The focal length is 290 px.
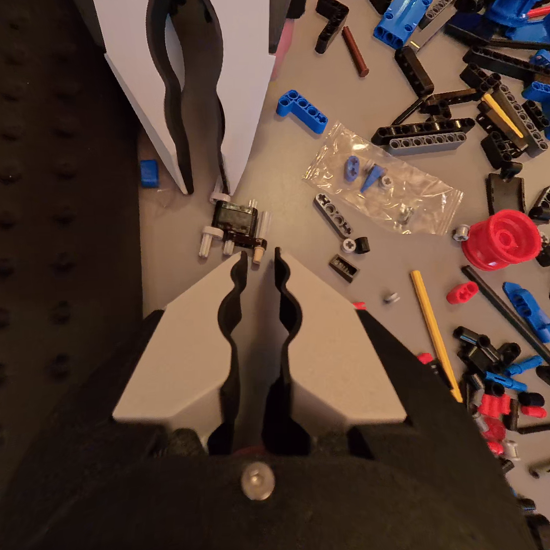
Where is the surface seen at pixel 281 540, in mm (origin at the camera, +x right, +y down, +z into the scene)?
(1, 40, 42)

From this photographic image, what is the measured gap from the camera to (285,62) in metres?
0.195

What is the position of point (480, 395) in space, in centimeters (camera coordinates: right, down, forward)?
(10.7, 6.4, 15.6)

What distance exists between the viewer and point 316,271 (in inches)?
6.40

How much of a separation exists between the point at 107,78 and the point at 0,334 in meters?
0.134

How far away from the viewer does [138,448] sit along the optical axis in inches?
2.17

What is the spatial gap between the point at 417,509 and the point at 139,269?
5.21 inches

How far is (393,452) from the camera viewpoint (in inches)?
2.27

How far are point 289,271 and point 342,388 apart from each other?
0.179 feet

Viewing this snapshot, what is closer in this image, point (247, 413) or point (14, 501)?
point (14, 501)

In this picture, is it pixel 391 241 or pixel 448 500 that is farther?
pixel 391 241

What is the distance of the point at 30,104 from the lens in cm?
13.5

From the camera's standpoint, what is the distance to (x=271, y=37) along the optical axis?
4.43 inches

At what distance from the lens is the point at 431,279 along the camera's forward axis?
174mm

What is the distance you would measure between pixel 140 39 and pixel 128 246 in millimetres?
84

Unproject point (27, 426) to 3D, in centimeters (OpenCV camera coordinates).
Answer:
(-9.4, 5.7, 10.3)

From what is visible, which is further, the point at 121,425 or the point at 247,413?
the point at 247,413

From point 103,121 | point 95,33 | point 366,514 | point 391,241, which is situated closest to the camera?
point 366,514

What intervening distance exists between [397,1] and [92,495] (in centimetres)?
31.1

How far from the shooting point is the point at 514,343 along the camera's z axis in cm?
16.7

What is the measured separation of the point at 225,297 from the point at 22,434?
0.094 meters

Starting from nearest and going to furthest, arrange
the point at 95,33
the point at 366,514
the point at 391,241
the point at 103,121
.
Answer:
the point at 366,514
the point at 95,33
the point at 103,121
the point at 391,241

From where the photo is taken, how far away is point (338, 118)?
192 millimetres
